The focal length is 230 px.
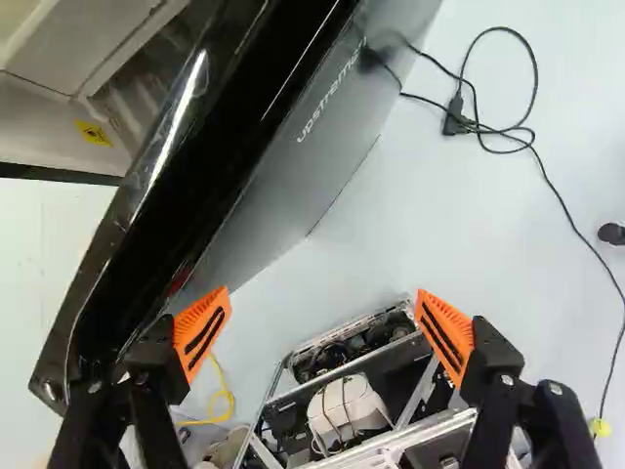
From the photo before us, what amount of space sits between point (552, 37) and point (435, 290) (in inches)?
37.69

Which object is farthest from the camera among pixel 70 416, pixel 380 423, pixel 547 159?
pixel 547 159

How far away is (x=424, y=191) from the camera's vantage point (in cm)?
85.4

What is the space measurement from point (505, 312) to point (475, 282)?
167 mm

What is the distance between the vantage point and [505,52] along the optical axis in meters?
0.764

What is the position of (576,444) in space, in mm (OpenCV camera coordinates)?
(91, 71, 77)

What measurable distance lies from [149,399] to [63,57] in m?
0.307

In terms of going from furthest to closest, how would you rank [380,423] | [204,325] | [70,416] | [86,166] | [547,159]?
[547,159] → [380,423] → [86,166] → [204,325] → [70,416]

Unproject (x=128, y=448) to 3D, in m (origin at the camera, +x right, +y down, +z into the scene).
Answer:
(-0.991, 1.049, 1.147)

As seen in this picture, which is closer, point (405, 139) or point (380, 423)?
point (380, 423)

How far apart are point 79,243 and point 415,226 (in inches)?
56.35

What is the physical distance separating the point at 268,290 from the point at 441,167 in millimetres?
813

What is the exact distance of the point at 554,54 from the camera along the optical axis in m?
0.749

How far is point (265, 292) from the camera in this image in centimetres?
96.5

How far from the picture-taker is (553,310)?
869mm

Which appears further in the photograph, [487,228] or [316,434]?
[487,228]

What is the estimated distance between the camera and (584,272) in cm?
84.0

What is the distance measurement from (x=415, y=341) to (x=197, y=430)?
116.8 cm

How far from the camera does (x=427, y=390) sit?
1.460 ft

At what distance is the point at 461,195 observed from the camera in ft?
2.769

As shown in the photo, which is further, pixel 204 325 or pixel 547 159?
pixel 547 159

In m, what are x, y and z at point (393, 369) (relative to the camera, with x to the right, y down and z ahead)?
(0.181, 0.320, 0.593)

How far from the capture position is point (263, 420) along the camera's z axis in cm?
63.1
